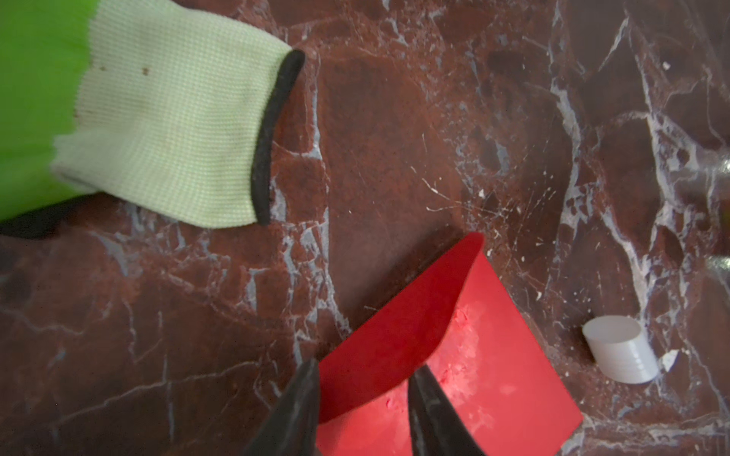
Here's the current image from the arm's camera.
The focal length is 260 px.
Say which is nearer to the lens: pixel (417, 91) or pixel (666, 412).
Pixel (417, 91)

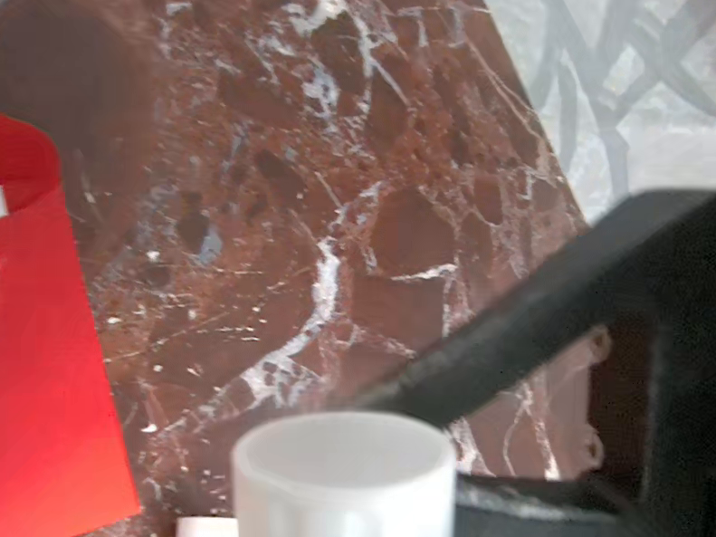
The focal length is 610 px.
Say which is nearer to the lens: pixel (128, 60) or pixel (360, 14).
Pixel (128, 60)

